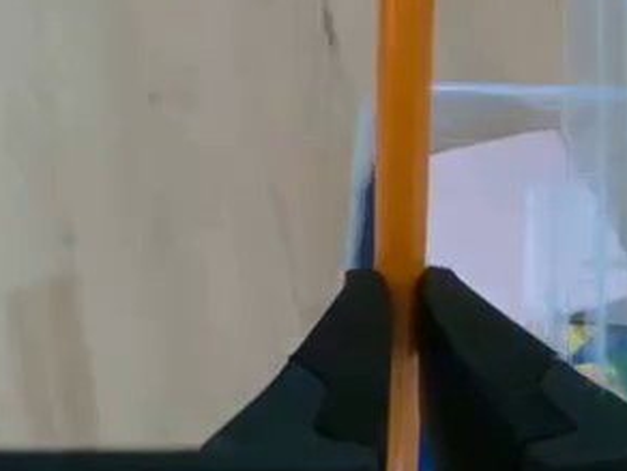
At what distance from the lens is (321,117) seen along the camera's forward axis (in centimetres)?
31.2

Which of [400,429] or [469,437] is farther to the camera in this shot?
[400,429]

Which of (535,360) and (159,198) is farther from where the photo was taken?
(159,198)

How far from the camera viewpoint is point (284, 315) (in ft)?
0.971

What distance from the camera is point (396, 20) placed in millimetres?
85

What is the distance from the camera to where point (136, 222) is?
316 mm

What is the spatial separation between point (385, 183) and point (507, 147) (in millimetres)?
197

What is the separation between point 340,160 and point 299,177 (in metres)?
0.019

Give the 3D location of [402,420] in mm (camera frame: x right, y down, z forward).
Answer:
(13, 26, 102)

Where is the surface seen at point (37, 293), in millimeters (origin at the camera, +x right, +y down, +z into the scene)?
(-123, 26, 317)

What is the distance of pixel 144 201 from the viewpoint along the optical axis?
1.044 feet

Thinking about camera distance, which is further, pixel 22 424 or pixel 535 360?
pixel 22 424

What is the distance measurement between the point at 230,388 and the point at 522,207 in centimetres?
13.8

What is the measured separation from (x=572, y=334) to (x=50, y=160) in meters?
0.242

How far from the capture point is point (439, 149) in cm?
29.9

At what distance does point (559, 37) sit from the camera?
0.302 metres

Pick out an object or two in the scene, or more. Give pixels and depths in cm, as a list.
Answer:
- orange pencil (400, 41): 8.6 cm

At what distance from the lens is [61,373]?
1.008 feet
